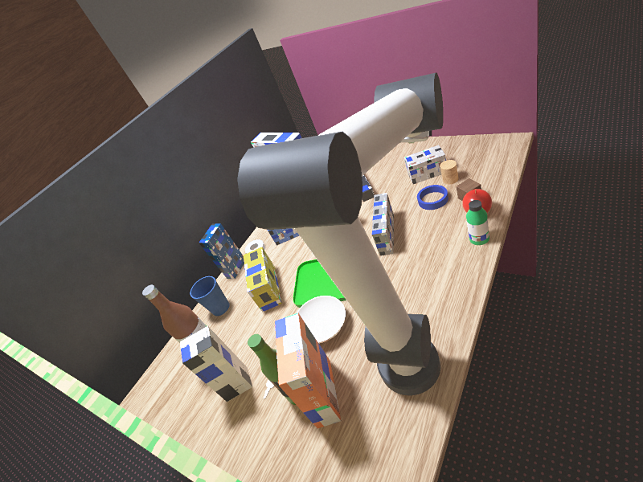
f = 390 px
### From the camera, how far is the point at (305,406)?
78.5 cm

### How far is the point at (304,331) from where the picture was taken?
81.9 cm

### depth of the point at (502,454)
134.7 cm

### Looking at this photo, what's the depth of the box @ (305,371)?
72.3 cm

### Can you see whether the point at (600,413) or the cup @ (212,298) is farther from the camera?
the point at (600,413)

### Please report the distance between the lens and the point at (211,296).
114.4 cm

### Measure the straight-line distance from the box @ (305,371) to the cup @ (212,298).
52.0 cm

